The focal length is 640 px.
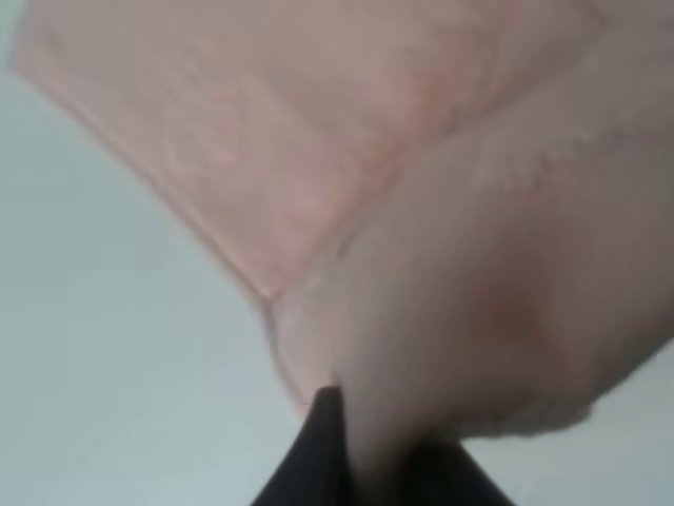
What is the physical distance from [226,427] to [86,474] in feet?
0.193

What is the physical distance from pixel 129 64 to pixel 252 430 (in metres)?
0.122

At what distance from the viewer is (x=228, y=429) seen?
0.205 m

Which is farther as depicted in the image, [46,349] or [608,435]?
[46,349]

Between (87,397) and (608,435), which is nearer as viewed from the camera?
(608,435)

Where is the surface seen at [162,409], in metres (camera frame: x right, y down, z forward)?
(-0.057, 0.052, 0.212)

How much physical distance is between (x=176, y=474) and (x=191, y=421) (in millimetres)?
20

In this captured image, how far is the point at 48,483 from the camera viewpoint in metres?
0.229

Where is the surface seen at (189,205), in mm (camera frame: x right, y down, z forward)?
(-46, -14, 201)

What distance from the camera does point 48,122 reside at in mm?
209

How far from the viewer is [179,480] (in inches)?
8.40

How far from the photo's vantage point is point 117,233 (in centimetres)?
20.7

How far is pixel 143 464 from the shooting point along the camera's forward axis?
0.217 metres

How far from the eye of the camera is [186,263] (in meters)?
0.201

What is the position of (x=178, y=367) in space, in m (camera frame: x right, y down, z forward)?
(-0.051, 0.038, 0.208)

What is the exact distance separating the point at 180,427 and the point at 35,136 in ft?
0.348

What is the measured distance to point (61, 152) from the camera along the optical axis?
20.9cm

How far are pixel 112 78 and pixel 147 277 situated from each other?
6.5 cm

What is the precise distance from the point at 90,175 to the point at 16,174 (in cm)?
2.9

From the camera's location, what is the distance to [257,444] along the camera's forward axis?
0.203 metres
